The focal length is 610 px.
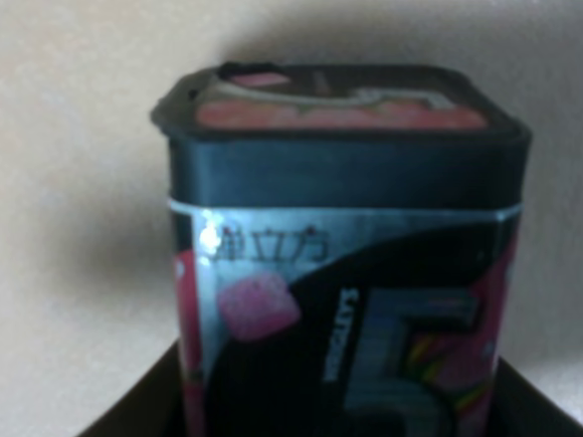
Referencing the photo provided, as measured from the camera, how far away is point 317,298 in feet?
0.234

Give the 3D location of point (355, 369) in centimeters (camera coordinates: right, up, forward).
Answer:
(0.8, -1.9, 7.6)

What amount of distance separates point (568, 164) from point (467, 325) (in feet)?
0.163

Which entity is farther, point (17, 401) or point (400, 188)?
point (17, 401)

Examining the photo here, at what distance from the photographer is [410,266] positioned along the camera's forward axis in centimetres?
7.0

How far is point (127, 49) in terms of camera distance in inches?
3.99

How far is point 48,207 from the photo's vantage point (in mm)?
113

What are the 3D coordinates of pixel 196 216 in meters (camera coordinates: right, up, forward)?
(-0.011, 0.000, 0.068)

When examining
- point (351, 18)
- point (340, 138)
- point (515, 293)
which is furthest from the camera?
point (515, 293)

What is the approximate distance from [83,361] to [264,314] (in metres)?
0.070

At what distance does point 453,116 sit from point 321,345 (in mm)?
32

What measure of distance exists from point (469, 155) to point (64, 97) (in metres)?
0.071

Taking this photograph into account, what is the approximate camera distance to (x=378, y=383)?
0.077 meters

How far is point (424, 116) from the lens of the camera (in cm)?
7.2

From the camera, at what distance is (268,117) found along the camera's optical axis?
0.235ft

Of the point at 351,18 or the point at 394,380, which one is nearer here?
the point at 394,380

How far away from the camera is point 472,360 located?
0.076 metres

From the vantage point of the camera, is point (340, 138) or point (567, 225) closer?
point (340, 138)

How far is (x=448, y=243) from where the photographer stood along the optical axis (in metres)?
0.069

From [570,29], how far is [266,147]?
6.3 centimetres

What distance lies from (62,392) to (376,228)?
3.62 inches

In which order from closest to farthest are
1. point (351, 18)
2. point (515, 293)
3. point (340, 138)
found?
point (340, 138) < point (351, 18) < point (515, 293)

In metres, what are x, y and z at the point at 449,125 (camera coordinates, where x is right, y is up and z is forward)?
(0.018, 0.011, 0.069)
